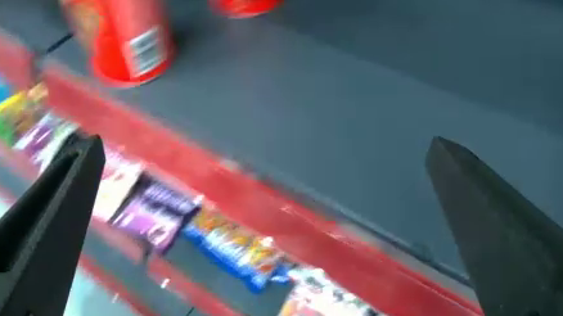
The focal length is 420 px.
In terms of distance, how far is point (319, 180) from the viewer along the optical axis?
0.905ft

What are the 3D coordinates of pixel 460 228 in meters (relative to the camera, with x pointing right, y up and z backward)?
(0.045, -0.018, -0.114)

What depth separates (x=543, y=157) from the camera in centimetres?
29.9

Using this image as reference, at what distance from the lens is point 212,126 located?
300 mm

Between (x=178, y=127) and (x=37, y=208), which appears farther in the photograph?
(x=178, y=127)

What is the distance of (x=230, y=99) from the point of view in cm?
31.8

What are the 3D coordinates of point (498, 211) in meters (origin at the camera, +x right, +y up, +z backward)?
(0.047, -0.012, -0.099)

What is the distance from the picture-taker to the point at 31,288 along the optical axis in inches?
2.94

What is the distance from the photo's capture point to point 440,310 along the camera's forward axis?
24.2 cm

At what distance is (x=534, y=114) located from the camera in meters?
0.322

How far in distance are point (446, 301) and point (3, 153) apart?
888 mm

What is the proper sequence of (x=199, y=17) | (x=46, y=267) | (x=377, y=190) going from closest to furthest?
(x=46, y=267), (x=377, y=190), (x=199, y=17)

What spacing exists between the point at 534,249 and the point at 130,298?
42.39 inches

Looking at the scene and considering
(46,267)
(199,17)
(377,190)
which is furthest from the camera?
(199,17)

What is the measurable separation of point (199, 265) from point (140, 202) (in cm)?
15.6

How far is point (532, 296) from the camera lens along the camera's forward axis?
0.087 meters

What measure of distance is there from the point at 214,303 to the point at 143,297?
459 millimetres

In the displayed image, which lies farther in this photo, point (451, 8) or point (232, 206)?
point (451, 8)

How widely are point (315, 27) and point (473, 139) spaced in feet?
0.520

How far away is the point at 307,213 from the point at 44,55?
0.266 metres

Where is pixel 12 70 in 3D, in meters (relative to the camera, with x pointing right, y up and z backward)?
(-0.247, 0.081, -0.364)

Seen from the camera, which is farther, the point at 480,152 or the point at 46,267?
the point at 480,152

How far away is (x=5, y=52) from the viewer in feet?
1.178
